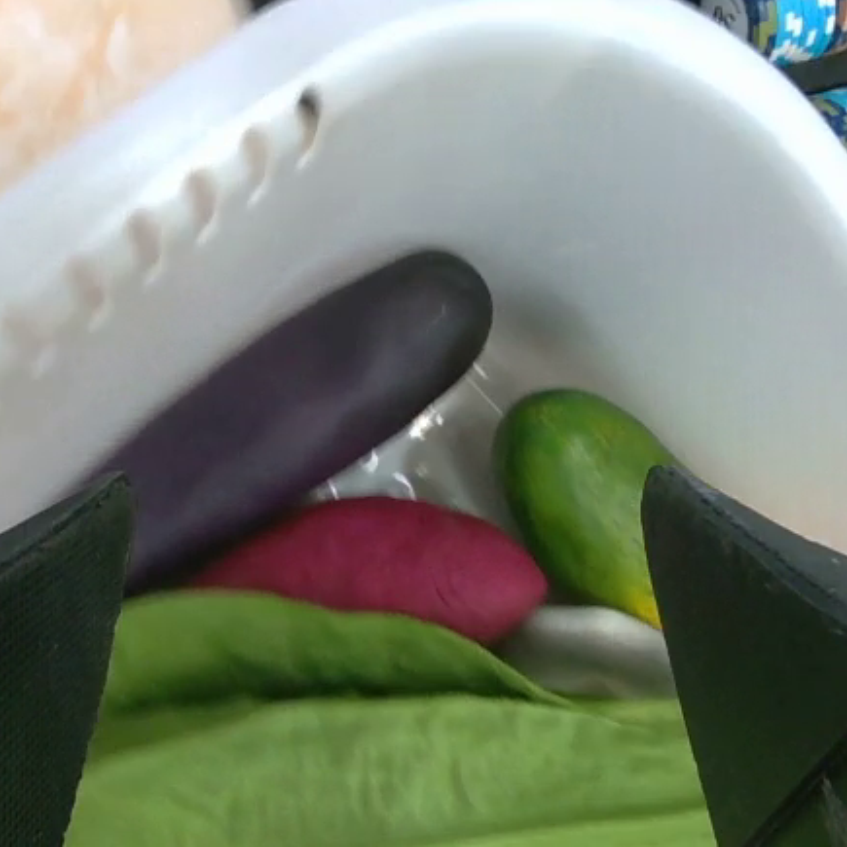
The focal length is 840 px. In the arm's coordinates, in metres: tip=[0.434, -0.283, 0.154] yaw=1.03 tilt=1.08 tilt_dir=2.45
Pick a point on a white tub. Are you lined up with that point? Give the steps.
White tub: at (748, 316)
Where the gripper would land if it went straight down: (304, 508)
Gap right in the picture ≈ 0.096 m
Gap up in the picture ≈ 0.045 m
Picture right, in the arm's axes = (cos(yaw), sin(yaw)) = (cos(1.03), sin(1.03)) = (0.515, 0.857)
Picture up, in the arm's axes = (-sin(yaw), cos(yaw)) = (-0.857, 0.515)
Move = gap right × picture right + gap up × picture up = 0.096 × (0.515, 0.857) + 0.045 × (-0.857, 0.515) = (0.011, 0.105) m
Goal = tip + move = (0.434, -0.283) + (0.011, 0.105) = (0.445, -0.178) m
Distance to move = √(0.011² + 0.105²) = 0.106 m
Lined up (within 0.02 m)? 0.106 ≥ 0.02, so no
